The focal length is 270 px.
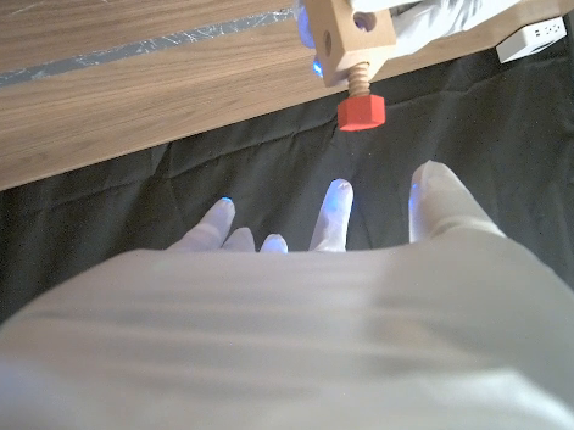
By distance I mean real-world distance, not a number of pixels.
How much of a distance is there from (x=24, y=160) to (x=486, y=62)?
1.038 m

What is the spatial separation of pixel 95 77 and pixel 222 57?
5.83 inches

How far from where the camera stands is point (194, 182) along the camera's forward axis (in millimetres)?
559

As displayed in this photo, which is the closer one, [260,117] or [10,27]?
[10,27]

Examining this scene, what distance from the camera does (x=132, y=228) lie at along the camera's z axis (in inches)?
21.00

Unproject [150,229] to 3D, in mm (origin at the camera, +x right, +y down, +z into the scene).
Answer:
(-265, 27, 539)

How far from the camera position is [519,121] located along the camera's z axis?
2.457ft

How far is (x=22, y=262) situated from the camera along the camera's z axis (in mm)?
498

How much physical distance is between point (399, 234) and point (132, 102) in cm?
58.9

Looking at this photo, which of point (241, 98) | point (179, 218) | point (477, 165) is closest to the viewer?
point (241, 98)

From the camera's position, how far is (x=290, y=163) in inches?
23.67

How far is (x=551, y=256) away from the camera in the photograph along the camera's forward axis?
748 millimetres

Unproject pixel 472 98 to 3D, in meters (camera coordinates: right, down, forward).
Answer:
(0.499, -0.289, 0.721)

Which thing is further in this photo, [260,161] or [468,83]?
[468,83]

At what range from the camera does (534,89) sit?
2.505ft

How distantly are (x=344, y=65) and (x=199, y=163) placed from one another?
1.539 ft

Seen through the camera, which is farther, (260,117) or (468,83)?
(468,83)

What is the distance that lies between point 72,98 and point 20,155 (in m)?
0.157

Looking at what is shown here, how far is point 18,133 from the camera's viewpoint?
1.194 ft

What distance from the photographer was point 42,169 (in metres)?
0.473

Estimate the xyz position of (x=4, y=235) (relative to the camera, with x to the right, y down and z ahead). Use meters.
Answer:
(-0.497, 0.035, 0.496)

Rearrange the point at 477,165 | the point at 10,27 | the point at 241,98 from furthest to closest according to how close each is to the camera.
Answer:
the point at 477,165, the point at 241,98, the point at 10,27

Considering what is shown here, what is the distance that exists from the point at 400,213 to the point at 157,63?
0.566 m
